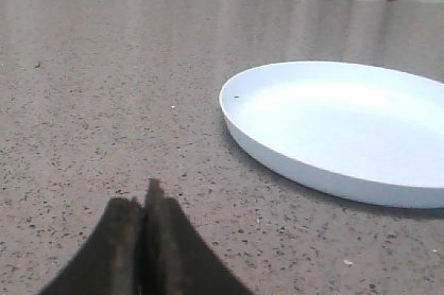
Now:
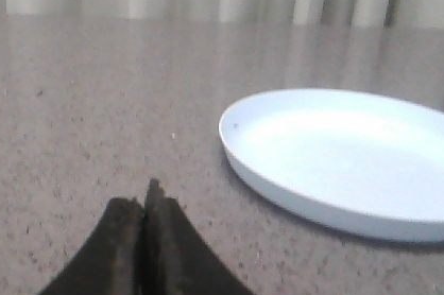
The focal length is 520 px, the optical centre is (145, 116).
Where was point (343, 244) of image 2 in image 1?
[344, 210]
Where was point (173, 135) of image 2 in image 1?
[173, 106]
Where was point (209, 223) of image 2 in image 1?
[209, 191]
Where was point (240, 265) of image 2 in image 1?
[240, 231]
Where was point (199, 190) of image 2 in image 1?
[198, 159]
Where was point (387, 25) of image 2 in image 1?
[389, 1]
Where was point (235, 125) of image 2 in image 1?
[236, 97]
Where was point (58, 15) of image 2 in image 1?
out of view
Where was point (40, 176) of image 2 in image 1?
[39, 145]
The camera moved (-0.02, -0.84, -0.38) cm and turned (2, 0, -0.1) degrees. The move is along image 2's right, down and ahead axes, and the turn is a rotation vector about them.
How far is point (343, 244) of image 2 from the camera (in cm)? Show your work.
Same point in image 1: (344, 210)
Lens distortion: small
Without the rotation = (344, 210) rotated by (-2, 0, 0.1) degrees = (345, 229)
Disparity in y = 229 - 244 = -15 px
Pixels from centre = 229 - 116 = 113 px
Depth = (focal length · move down - pixels from centre · move ahead) / disparity = (520 · (-0.84) - 113 · (-0.38)) / (-15) = (-436.8 - (-42.94)) / (-15) = -393.86 / (-15) = 26.3 cm
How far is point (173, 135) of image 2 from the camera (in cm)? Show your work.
Same point in image 1: (173, 106)
Lens distortion: small
Without the rotation = (173, 106) rotated by (-2, 0, 0.1) degrees = (173, 124)
Disparity in y = 124 - 135 = -11 px
Pixels from centre = 124 - 116 = 8 px
Depth = (focal length · move down - pixels from centre · move ahead) / disparity = (520 · (-0.84) - 8 · (-0.38)) / (-11) = (-436.8 - (-3.04)) / (-11) = -433.76 / (-11) = 39.4 cm
